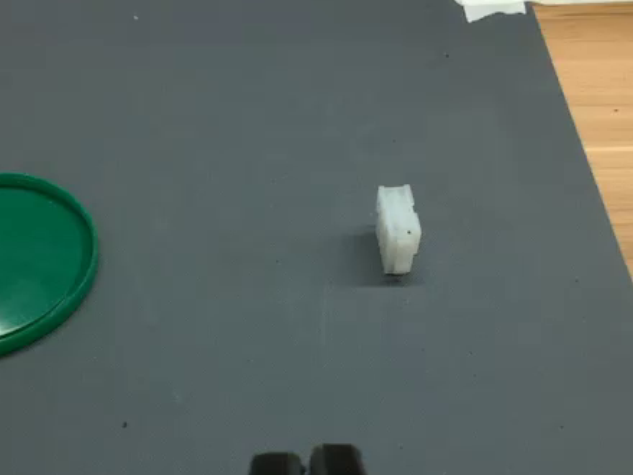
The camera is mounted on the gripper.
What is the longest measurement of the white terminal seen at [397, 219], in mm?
32 mm

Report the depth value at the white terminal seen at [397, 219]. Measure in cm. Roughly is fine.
32 cm

